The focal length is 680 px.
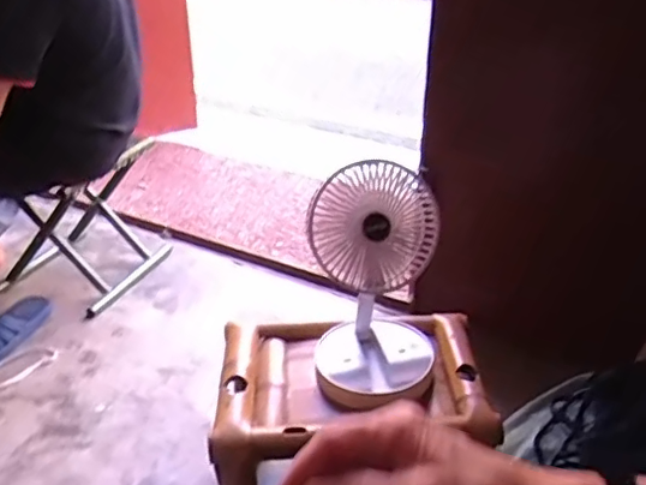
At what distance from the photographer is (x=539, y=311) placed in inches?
70.19

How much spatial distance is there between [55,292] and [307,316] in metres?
0.595

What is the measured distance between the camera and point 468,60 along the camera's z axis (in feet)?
3.674

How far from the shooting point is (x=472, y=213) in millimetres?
1579

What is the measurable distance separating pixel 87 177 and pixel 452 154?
75.0cm

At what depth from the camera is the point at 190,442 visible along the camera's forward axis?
1154 millimetres

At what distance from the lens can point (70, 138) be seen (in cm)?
134.2

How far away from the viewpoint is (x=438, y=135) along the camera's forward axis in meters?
1.385

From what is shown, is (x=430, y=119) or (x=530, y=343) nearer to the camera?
(x=430, y=119)

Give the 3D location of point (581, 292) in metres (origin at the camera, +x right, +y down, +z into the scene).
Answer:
(0.676, 0.129, 1.716)

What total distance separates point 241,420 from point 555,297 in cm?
116.1

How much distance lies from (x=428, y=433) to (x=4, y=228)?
1698 mm

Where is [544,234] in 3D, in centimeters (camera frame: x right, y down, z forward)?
(53.1, -1.9, 158.7)

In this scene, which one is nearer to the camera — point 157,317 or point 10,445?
point 10,445

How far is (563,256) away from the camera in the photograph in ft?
5.367

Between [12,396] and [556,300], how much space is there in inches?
50.74

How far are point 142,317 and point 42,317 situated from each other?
19.3 cm

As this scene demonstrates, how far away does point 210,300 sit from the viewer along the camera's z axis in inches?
62.45

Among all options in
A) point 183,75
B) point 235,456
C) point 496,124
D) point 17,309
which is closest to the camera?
point 235,456

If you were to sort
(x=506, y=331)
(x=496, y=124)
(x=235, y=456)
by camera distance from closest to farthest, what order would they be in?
(x=235, y=456)
(x=496, y=124)
(x=506, y=331)

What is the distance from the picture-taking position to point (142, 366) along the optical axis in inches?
52.92

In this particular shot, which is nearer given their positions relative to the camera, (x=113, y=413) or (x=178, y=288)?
(x=113, y=413)

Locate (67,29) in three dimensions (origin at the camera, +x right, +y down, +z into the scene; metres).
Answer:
(-0.430, -0.360, 1.210)
